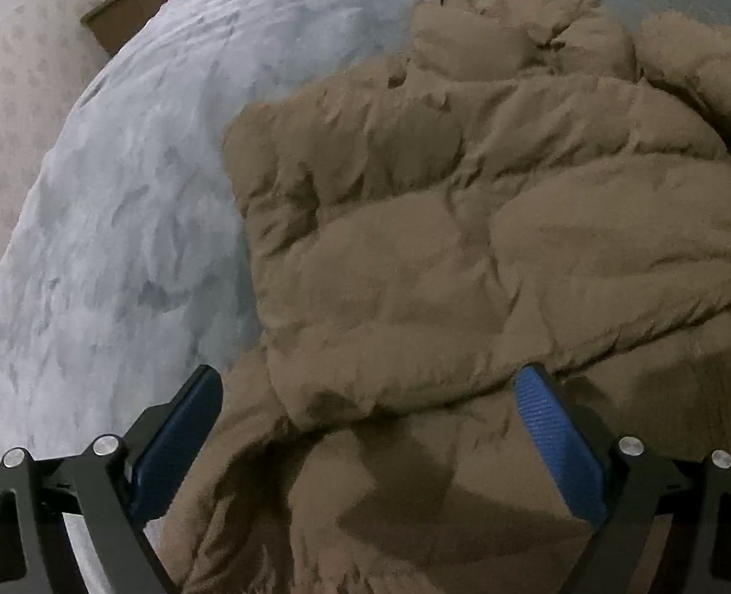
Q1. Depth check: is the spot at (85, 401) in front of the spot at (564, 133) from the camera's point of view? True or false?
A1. False.

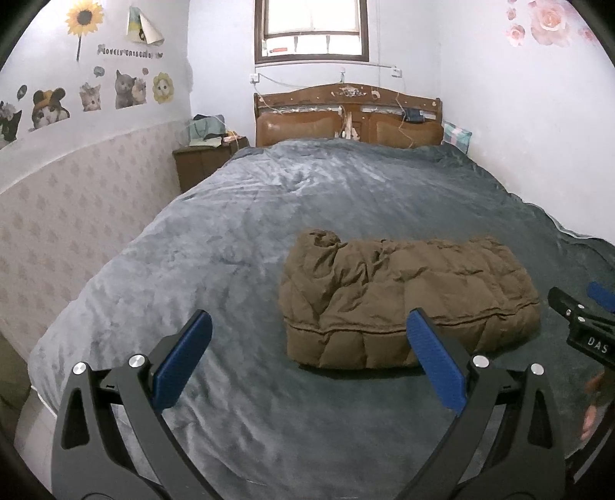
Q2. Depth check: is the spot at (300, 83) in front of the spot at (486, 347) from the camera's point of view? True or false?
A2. False.

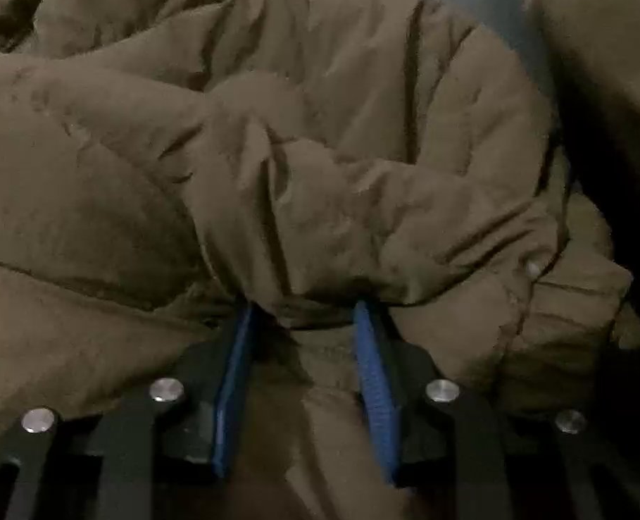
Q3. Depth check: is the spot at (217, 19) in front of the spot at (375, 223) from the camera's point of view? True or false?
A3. False.

